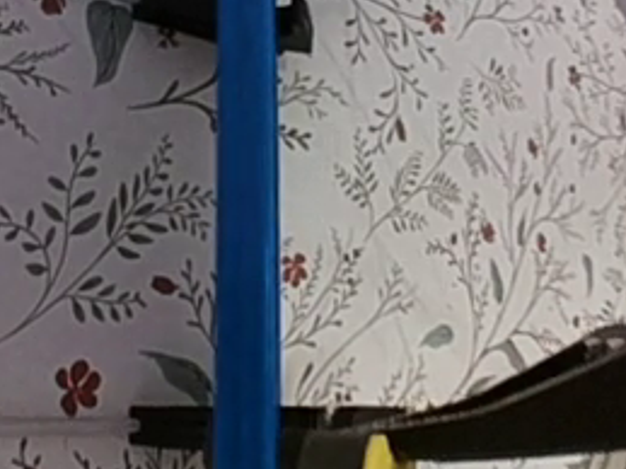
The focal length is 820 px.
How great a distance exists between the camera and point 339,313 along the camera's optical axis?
336 mm

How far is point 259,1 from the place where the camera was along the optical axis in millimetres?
81

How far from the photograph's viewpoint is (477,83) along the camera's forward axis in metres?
0.44

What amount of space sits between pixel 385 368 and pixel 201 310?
99mm

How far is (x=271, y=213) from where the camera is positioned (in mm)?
79

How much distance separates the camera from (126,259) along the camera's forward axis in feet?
0.88

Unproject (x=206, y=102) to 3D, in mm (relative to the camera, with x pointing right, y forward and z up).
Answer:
(-40, 304, 49)

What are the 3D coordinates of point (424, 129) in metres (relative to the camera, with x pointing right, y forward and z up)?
(0.055, 0.400, 0.051)

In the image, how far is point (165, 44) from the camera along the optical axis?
294 mm

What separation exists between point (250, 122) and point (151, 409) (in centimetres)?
19.9

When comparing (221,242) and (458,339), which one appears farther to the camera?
(458,339)

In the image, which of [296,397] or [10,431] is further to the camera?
[296,397]

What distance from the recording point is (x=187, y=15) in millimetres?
290

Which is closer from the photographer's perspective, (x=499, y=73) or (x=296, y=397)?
(x=296, y=397)

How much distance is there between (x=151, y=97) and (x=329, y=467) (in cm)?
17.9

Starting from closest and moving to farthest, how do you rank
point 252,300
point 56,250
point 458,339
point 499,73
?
point 252,300 < point 56,250 < point 458,339 < point 499,73

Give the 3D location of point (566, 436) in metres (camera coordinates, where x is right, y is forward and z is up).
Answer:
(0.047, 0.147, -0.038)

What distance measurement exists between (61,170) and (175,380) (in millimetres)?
80

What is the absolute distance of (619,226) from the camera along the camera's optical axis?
1.794 feet

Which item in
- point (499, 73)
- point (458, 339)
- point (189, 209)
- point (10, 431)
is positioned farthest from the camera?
point (499, 73)

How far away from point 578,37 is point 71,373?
449 mm

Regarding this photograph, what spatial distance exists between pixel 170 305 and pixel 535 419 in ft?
0.51

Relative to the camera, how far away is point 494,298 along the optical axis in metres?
0.42
